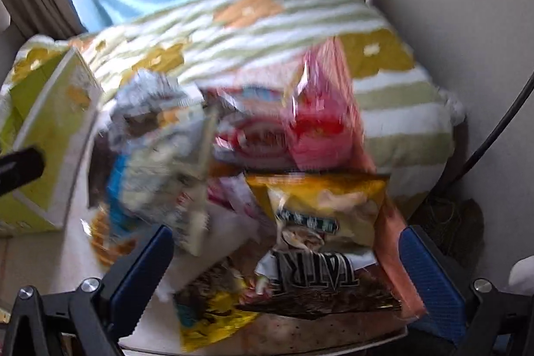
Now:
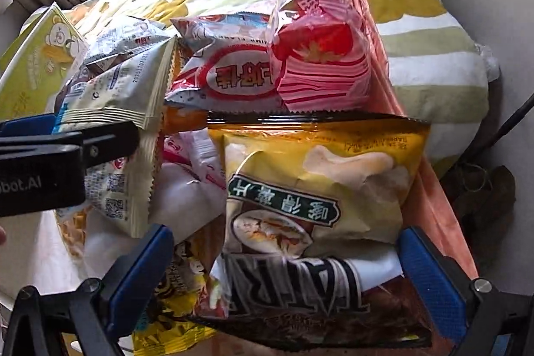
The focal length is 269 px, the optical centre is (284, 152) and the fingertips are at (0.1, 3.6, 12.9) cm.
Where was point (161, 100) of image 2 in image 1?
[211, 158]
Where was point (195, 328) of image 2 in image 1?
[236, 319]
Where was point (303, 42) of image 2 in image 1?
[311, 126]
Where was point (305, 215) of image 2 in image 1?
[320, 229]
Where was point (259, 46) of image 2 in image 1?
[276, 120]
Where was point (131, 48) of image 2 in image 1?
[157, 103]
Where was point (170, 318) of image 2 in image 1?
[214, 314]
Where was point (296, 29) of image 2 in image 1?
[308, 118]
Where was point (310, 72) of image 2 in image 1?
[314, 144]
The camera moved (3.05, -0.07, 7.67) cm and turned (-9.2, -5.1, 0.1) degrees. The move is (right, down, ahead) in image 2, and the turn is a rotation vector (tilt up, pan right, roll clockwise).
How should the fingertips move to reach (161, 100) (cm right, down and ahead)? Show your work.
Same point in image 1: (211, 158)
Lens distortion: too large to triangulate
Depth ≈ 13.6 cm
Right of the camera ≈ -6.8 cm
Down from the camera ≈ -2.9 cm
From the fingertips = (right, down, depth) - fingertips = (-6.8, -2.9, 13.6) - (0.1, 3.6, 12.9) = (-6.9, -6.5, 0.7) cm
If I closed now, would that point be between the fingertips? no
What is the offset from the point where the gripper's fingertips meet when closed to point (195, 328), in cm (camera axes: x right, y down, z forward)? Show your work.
Same point in image 1: (236, 319)
Lens distortion: too large to triangulate
Depth ≈ 12.6 cm
Right of the camera ≈ -5.2 cm
Down from the camera ≈ 10.4 cm
From the fingertips = (right, down, depth) - fingertips = (-5.2, 10.4, 12.6) - (0.1, 3.6, 12.9) = (-5.3, 6.8, -0.3) cm
If I closed now, would that point be between the fingertips? no
